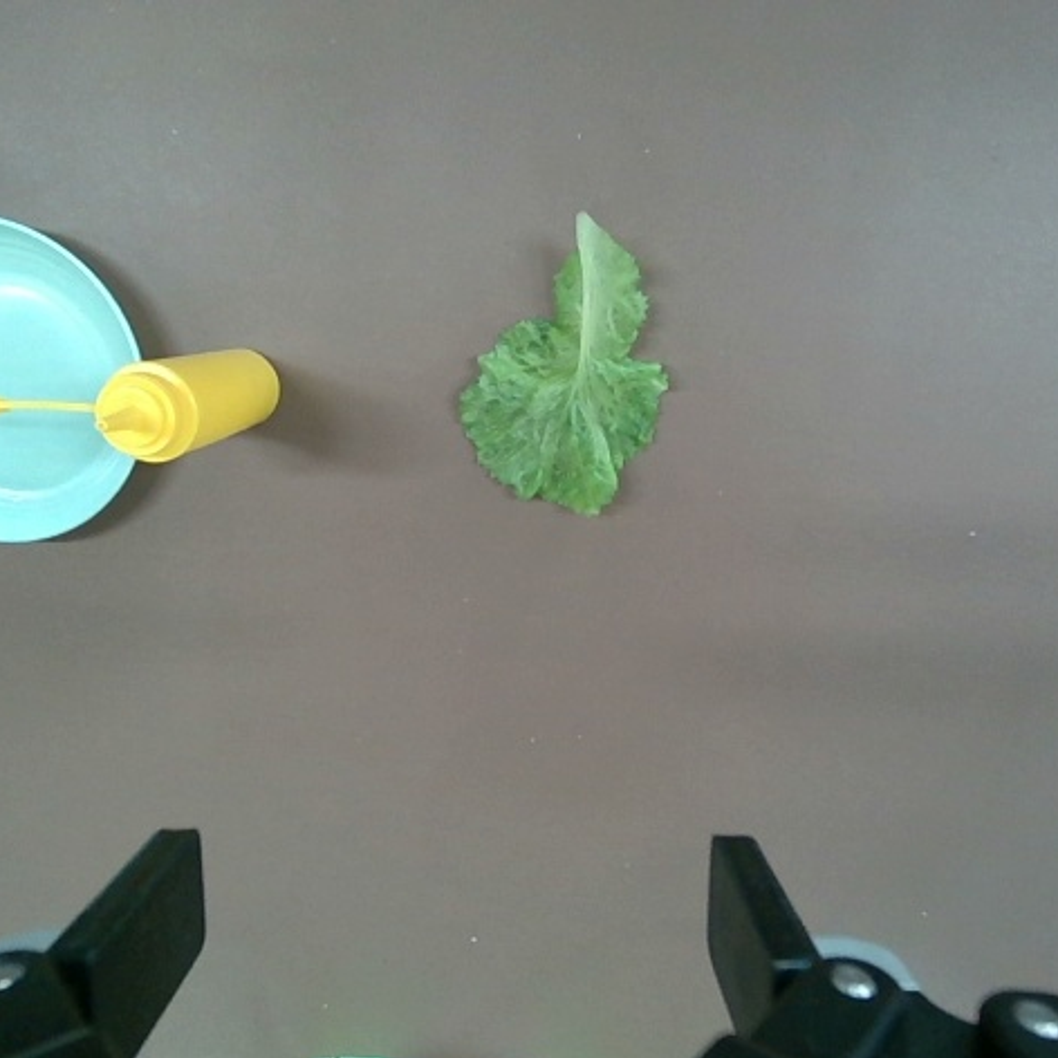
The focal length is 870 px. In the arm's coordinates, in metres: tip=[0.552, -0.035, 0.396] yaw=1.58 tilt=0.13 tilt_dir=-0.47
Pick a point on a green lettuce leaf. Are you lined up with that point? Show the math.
Green lettuce leaf: at (557, 409)
Where the gripper would land: (533, 494)
Error right in the picture ≈ 0.015 m
Error up in the picture ≈ 0.054 m
Picture right, in the arm's axes = (cos(yaw), sin(yaw)) = (cos(1.58), sin(1.58)) = (-0.009, 1.000)
Picture up, in the arm's axes = (-sin(yaw), cos(yaw)) = (-1.000, -0.009)
Move = error right · picture right + error up · picture up = 0.015 · (-0.009, 1.000) + 0.054 · (-1.000, -0.009) = (-0.054, 0.015) m
Goal = tip + move = (0.552, -0.035) + (-0.054, 0.015) = (0.498, -0.020) m
Distance to move = √((-0.054)² + 0.015²) = 0.056 m
Lined up (within 0.02 m)? 0.056 ≥ 0.02, so no
